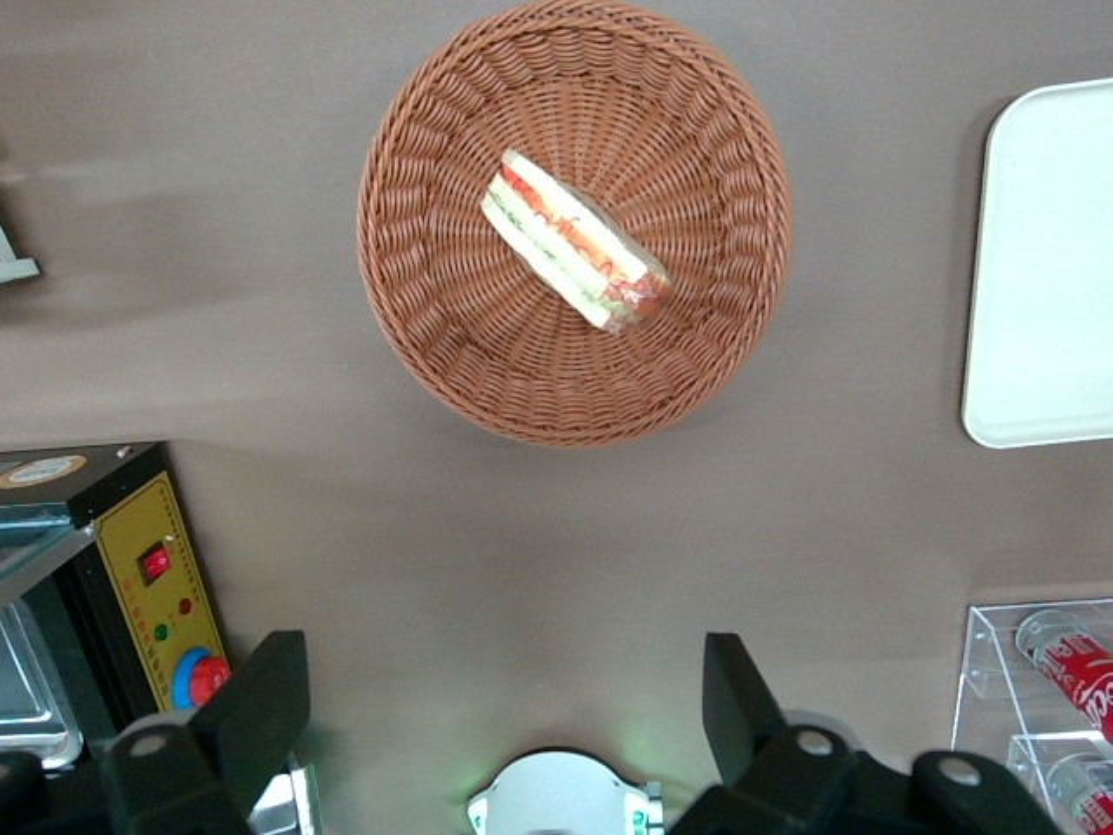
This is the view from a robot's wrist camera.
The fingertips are 39 centimetres off the work surface.
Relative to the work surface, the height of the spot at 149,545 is 6 centimetres.
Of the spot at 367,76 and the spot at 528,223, the spot at 528,223 is higher.
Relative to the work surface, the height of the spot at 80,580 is 13 centimetres.
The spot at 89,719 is 15 centimetres above the work surface.
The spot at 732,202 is 2 centimetres above the work surface.
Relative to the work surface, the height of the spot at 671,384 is 4 centimetres.
